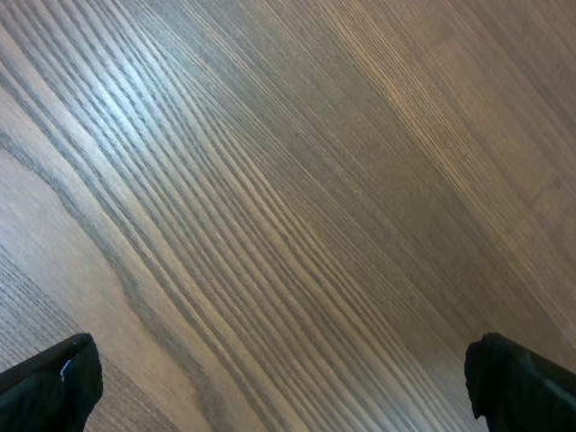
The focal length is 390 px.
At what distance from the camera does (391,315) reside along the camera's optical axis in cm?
29.2

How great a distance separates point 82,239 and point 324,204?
16.2 centimetres

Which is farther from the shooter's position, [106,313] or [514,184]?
[514,184]

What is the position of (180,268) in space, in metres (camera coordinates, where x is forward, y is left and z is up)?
(0.253, 0.070, -0.034)

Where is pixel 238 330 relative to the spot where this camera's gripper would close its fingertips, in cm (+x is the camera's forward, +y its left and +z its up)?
(16.3, 3.3, -4.2)

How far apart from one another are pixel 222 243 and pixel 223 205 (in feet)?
0.083

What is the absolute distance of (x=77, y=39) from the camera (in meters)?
0.250

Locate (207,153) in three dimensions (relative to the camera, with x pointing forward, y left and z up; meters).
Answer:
(0.266, 0.055, 0.043)

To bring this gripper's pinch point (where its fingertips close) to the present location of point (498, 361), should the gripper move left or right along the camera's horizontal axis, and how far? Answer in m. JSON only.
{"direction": "right", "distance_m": 0.047}

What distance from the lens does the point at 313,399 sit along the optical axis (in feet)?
0.877

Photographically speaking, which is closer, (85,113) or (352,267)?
(85,113)

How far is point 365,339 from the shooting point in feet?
0.932

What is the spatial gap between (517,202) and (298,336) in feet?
0.753

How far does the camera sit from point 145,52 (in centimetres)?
26.2

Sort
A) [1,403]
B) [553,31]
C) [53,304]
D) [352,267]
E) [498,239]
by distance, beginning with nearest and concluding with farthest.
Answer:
[1,403] < [53,304] < [352,267] < [498,239] < [553,31]

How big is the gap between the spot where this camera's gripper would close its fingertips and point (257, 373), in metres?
0.179

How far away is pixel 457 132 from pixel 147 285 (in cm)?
27.4

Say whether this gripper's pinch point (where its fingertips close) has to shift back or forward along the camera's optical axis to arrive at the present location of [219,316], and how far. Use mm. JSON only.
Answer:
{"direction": "forward", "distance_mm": 161}

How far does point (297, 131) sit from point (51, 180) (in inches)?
6.47

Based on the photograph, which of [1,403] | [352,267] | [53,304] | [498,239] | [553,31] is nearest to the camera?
[1,403]

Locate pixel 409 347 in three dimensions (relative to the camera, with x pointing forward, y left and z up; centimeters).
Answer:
(29.3, -9.2, -10.0)

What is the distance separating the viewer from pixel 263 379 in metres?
0.259

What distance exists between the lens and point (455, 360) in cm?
30.4

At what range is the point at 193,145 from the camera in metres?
0.264

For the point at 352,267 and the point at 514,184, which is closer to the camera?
the point at 352,267

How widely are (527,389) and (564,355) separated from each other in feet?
1.108

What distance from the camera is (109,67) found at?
254mm
